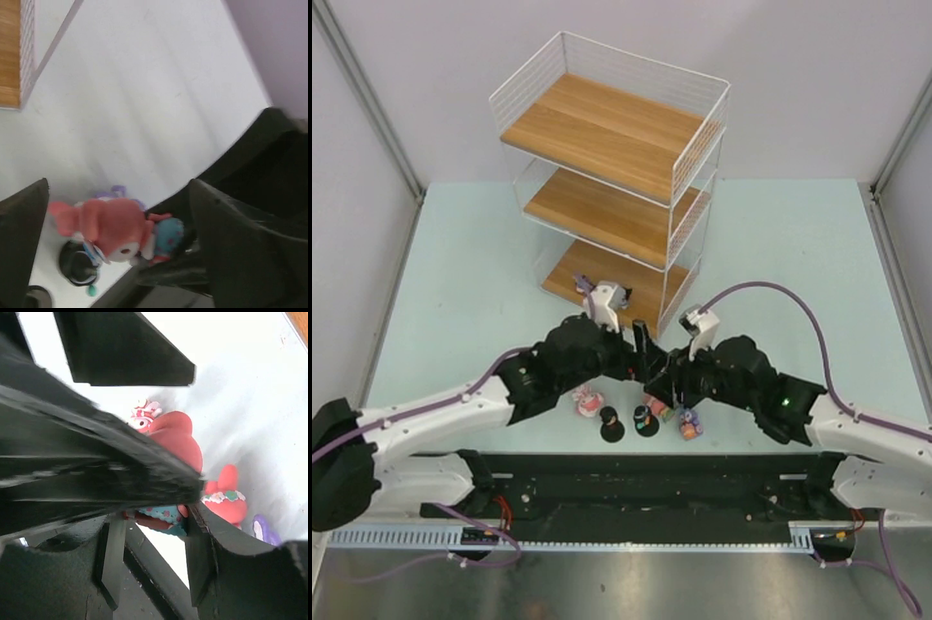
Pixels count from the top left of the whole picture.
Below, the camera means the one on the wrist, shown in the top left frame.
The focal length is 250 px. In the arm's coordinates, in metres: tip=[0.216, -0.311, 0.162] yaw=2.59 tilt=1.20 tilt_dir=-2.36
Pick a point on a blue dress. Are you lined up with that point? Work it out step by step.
Blue dress: at (168, 236)
Going straight down, the gripper lands at: (54, 200)
Error right in the picture ~ 0.033 m
Error up in the picture ~ -0.030 m
Picture right, in the arm's axes = (cos(yaw), sin(yaw)) = (cos(2.59), sin(2.59)) = (-0.852, 0.524)
Picture up, in the arm's axes = (-sin(yaw), cos(yaw)) = (-0.524, -0.852)
Move = error right * picture right + error up * picture up = 0.033 * (-0.852, 0.524) + (-0.030) * (-0.524, -0.852) = (-0.012, 0.043) m
Target = tip + move = (0.216, -0.311) + (-0.012, 0.043) = (0.204, -0.268) m
Length of the move = sqrt((-0.012)**2 + 0.043**2) = 0.045 m
Lined up (within 0.02 m)? 0.045 >= 0.02, so no
